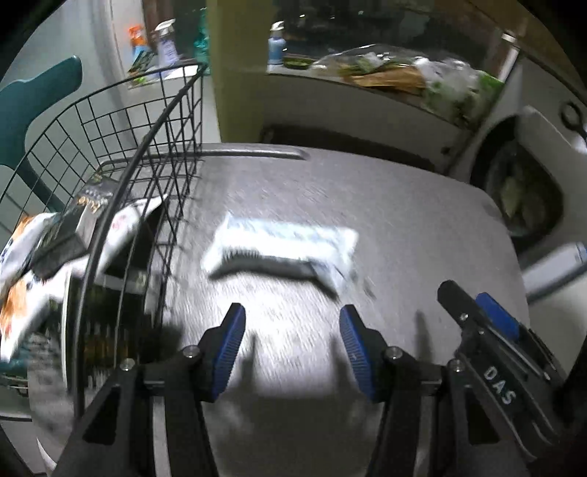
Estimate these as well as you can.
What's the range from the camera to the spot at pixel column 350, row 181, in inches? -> About 8.8 inches from the camera.
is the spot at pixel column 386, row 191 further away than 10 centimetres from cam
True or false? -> true
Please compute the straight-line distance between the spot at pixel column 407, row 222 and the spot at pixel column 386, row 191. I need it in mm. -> Close to 42 millimetres.
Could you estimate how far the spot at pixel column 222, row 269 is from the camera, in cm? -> Looks like 16.7 centimetres.
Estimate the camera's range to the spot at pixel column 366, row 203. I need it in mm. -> Looks like 213 millimetres.
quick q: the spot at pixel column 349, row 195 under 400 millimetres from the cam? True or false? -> true
